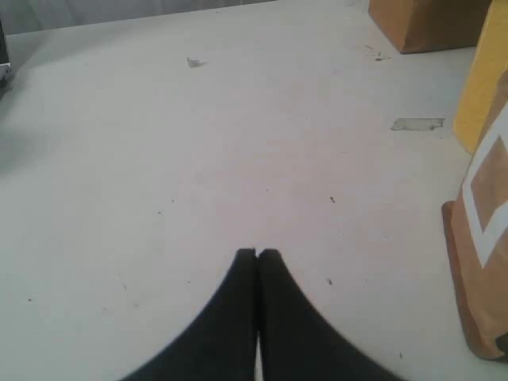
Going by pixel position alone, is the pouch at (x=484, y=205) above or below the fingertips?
In the 2D image, the pouch at (x=484, y=205) is above the fingertips.
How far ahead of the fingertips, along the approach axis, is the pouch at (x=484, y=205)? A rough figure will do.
That'd be 109 mm.
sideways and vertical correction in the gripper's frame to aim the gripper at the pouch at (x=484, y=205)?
It's 134 mm right and 28 mm down.
